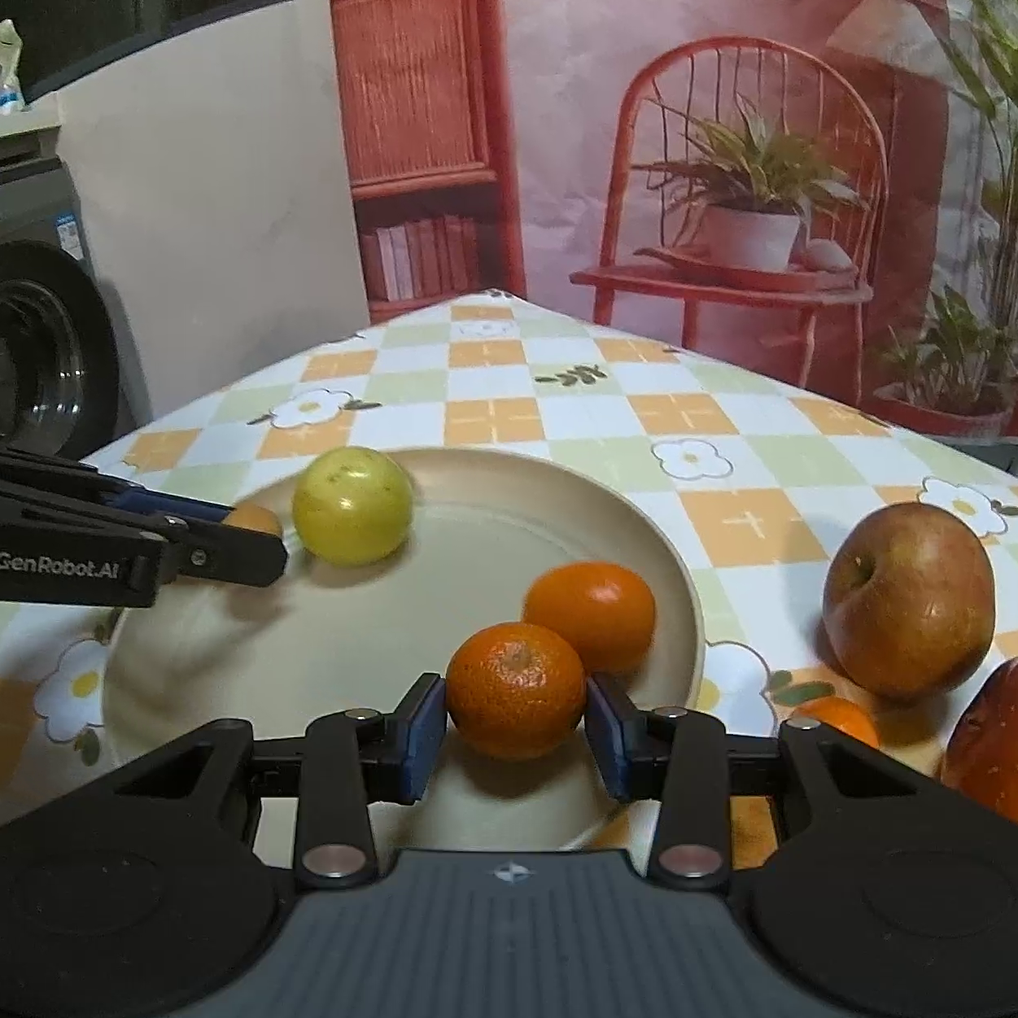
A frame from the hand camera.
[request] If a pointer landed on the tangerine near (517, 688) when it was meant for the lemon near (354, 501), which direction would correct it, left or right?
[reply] left
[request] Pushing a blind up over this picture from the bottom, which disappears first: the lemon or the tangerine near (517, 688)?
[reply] the tangerine
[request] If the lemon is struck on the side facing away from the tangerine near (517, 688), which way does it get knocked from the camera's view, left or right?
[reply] right
